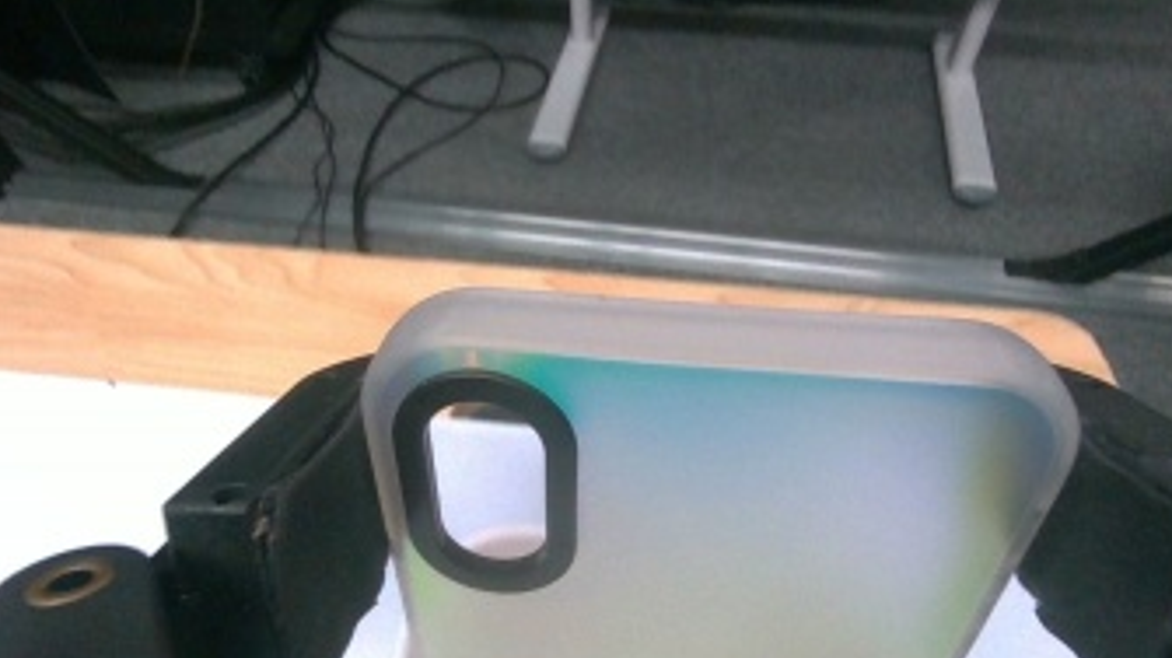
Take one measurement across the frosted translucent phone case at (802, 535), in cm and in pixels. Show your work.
Real size ≈ 6.5 cm
Endpoints: (393, 535), (1030, 535)
Size in pixels = 1030 - 393 = 637 px
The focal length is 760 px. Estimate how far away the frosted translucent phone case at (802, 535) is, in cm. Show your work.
Distance = focal length × real size / size in pixels = 760 × 6.5 / 637 = 7.8 cm
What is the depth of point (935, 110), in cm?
146.8
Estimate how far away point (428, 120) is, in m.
1.44
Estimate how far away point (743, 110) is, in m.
1.47
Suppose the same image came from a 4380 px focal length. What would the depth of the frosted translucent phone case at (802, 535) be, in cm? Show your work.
Distance = focal length × real size / size in pixels = 4380 × 6.5 / 637 = 44.7 cm
